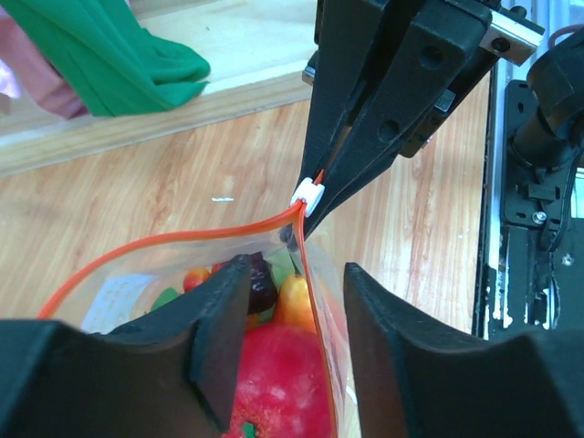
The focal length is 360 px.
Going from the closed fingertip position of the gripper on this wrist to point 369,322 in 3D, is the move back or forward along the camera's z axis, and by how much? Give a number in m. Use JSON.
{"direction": "back", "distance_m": 0.049}

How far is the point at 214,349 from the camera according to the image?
93 millimetres

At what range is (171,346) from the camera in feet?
0.20

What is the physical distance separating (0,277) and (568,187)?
25.65 inches

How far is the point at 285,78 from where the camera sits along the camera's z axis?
1.403ft

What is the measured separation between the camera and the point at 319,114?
148mm

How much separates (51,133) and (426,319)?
47.8 centimetres

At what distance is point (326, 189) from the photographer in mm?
163

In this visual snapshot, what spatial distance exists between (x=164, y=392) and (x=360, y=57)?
0.12m

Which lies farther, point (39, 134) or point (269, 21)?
point (269, 21)

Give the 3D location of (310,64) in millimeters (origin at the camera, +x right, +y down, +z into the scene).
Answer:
(7, -87, 195)

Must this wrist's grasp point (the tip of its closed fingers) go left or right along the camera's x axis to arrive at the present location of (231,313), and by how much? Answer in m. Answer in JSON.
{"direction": "left", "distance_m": 0.020}

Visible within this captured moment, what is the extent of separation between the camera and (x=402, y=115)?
0.436 feet

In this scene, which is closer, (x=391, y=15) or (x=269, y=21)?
(x=391, y=15)

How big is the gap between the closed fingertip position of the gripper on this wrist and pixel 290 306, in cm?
10.9

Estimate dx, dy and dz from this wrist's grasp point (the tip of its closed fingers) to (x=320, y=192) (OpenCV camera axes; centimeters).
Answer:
(1.1, -3.2, 1.3)

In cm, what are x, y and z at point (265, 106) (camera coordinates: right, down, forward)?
(-4.1, -15.1, 46.3)

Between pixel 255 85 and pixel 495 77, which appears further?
pixel 495 77

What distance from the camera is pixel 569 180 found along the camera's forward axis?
389 millimetres

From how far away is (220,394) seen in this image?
103mm

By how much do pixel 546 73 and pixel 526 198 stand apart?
134 millimetres

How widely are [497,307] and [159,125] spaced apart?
0.44m

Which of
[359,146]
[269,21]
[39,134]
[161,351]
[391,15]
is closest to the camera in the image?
[161,351]

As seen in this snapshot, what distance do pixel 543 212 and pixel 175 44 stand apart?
521 mm

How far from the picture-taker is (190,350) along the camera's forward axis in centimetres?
7.4

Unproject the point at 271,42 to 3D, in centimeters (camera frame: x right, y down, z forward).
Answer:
(-3.7, -25.7, 50.6)

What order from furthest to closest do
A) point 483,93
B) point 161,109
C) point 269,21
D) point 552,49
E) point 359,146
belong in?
1. point 269,21
2. point 483,93
3. point 161,109
4. point 552,49
5. point 359,146
